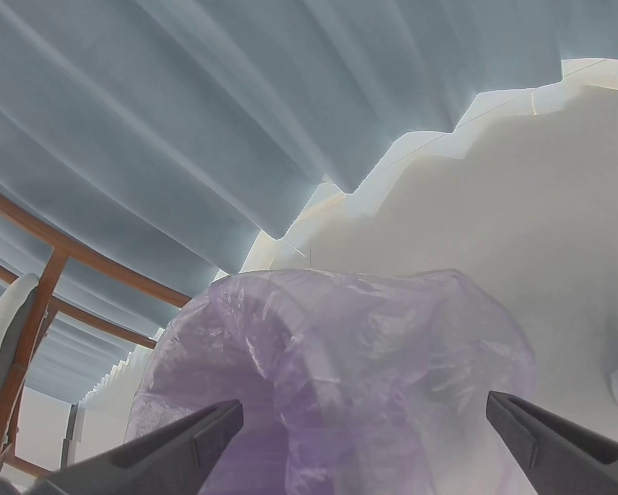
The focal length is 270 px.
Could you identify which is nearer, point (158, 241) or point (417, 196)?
point (417, 196)

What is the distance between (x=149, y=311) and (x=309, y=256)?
601 mm

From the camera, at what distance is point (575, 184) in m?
0.241

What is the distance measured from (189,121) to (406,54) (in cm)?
37.9

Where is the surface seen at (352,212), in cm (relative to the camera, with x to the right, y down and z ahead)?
(8.7, -7.3, 54.3)

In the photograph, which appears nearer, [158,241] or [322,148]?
[322,148]

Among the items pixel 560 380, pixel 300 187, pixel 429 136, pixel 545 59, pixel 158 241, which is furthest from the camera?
pixel 158 241

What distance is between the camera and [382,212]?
480 mm

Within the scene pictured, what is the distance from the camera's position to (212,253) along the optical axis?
64.1 centimetres

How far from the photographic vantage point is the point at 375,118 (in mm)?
486

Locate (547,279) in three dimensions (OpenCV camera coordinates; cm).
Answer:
(26.5, 3.1, 22.0)

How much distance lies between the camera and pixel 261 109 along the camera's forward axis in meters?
0.470

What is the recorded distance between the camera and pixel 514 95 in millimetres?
394

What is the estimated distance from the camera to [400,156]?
21.10 inches

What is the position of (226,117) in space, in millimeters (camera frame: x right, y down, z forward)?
(-161, -243, 481)

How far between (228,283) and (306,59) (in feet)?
1.327

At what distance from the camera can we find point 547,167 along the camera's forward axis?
0.284 m

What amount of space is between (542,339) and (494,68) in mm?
480

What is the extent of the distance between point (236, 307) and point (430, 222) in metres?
0.340

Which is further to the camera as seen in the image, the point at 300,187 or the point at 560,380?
the point at 300,187

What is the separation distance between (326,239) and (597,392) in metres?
0.501

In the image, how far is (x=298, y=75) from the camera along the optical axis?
0.394 metres

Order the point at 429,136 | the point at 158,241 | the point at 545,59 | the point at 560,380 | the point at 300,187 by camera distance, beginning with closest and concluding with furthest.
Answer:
the point at 560,380 < the point at 545,59 < the point at 429,136 < the point at 300,187 < the point at 158,241
